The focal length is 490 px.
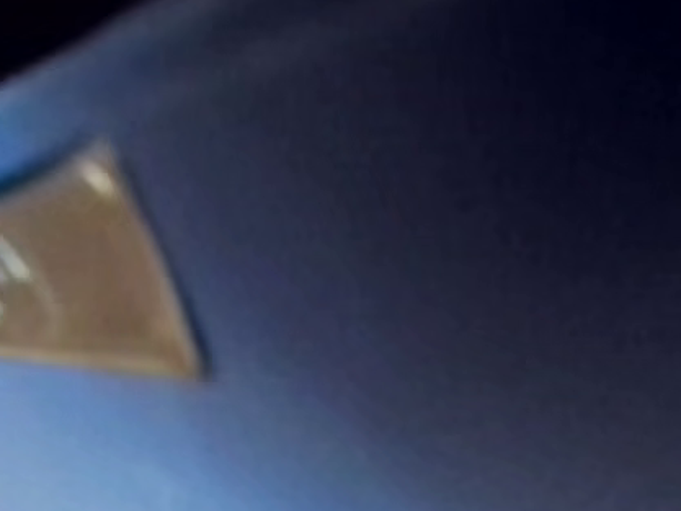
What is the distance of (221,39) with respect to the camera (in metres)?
0.035

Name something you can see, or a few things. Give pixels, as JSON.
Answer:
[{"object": "blue folder", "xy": [448, 320]}]

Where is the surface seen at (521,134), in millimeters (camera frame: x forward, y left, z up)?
(52, -18, 12)

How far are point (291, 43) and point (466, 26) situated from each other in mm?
10

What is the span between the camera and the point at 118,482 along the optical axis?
0.201 ft

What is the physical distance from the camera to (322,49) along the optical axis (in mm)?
32

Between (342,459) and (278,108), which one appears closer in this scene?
(278,108)

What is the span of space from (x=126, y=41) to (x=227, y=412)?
35 mm

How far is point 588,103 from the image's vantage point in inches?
1.94

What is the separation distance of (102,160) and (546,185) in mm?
36

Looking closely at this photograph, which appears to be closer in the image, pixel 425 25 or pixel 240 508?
pixel 425 25

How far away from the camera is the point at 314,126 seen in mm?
34

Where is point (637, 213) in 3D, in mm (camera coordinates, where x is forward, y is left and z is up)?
(50, -28, 4)

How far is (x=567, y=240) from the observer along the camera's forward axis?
37mm

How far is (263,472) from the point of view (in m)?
0.057

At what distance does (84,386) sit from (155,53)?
0.040m

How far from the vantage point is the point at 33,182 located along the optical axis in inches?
1.86
